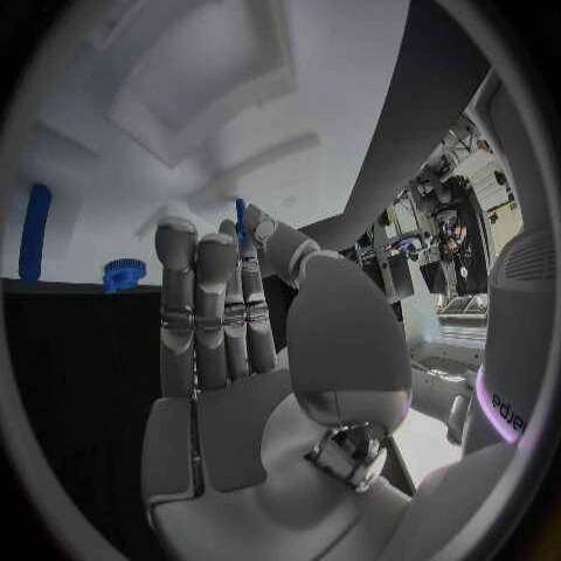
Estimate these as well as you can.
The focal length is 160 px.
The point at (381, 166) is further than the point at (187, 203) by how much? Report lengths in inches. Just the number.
1.1
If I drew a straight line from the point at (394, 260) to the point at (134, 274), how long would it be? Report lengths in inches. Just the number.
60.3
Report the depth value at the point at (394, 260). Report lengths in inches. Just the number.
43.8
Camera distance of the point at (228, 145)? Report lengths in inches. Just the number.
3.1
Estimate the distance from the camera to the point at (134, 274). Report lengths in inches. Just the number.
6.2
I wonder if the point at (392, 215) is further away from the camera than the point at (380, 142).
Yes
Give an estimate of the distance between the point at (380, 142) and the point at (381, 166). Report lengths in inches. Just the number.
1.7
